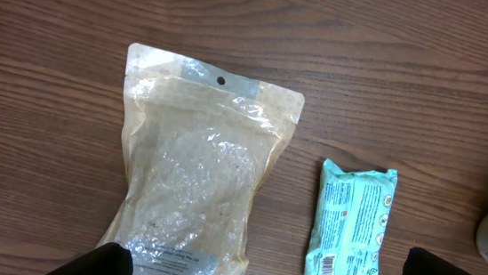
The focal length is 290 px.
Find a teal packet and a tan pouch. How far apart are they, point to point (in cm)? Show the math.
Teal packet: pixel (356, 192), depth ≈ 27.5 cm
Tan pouch: pixel (212, 118), depth ≈ 25.0 cm
Offset in the image plane ≈ 14.9 cm
Depth offset = 27.5 − 25.0 = 2.5 cm
Distance = √(offset in the image plane² + depth offset²) = √(14.9² + 2.5²) = 15.1 cm
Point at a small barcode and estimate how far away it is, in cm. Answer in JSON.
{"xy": [327, 265], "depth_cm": 28.8}
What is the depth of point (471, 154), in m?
0.32
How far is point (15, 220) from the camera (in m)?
0.26
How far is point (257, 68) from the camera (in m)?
0.28
